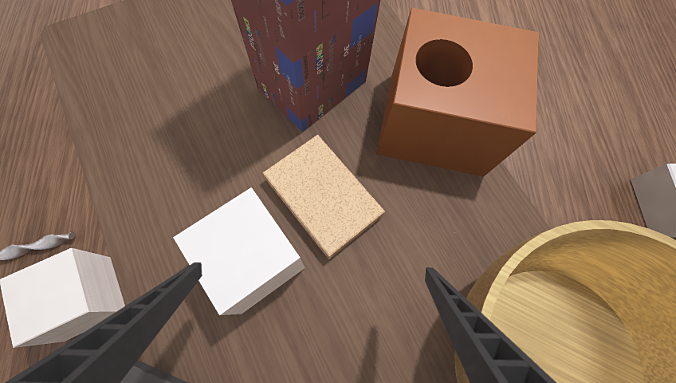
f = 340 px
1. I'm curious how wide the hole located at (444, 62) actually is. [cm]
3
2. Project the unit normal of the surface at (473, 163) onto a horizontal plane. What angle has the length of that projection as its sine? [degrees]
90
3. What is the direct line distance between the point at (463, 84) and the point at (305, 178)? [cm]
10
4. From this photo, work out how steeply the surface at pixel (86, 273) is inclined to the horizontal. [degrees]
90
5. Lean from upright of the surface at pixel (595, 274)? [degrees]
24
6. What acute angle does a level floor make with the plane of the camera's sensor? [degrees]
19
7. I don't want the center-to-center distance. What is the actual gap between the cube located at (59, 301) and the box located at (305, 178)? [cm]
10
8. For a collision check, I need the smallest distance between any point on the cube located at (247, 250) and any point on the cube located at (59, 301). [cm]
5
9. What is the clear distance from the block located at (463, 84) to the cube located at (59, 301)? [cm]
17
